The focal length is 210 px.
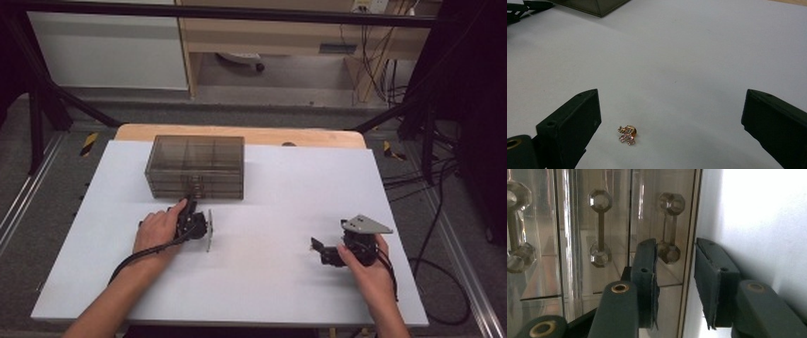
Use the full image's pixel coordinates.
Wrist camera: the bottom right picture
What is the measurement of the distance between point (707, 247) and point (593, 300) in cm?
6.3

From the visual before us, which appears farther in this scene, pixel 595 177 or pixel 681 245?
pixel 681 245

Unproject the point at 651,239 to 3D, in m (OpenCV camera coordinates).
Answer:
(-0.003, -0.007, 0.101)

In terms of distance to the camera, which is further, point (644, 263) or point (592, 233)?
point (592, 233)

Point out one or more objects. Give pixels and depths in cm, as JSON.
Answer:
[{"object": "handle", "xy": [670, 211], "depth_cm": 10.2}]

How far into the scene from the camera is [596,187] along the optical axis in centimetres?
9.1

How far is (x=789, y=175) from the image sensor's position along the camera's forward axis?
0.064 m

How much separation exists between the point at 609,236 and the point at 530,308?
51 millimetres

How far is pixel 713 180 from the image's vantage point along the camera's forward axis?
9.9 centimetres

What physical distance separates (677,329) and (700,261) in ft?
0.226

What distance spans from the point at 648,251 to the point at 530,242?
0.052m

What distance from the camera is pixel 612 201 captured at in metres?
0.087

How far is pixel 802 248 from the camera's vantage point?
62 millimetres

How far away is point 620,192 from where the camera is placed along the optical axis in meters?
0.095

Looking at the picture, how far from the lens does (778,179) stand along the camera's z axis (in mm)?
67

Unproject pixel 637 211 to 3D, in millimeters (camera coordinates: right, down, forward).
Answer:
(-10, -21, 100)

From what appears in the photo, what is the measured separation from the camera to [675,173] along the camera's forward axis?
10.1 cm

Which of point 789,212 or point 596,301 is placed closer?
point 789,212
